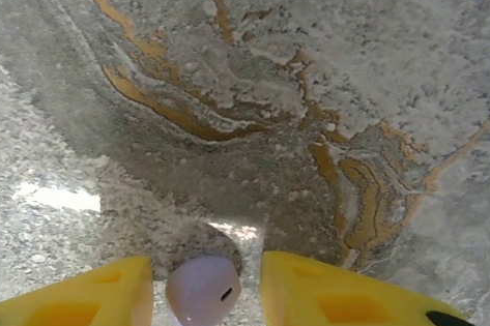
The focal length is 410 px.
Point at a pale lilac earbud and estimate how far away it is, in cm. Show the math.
Location: (204, 288)
Opposite edges: (165, 292), (223, 318)
Size in pixels = sqrt((223 - 165)^2 + (318 - 292)^2) = 64 px
Actual size: about 1.4 cm
Distance = focal length * actual size / size in pixels = 410 * 1.4 / 64 = 9.0 cm
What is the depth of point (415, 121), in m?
0.078
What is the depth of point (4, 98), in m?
0.085
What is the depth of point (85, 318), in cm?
7.2
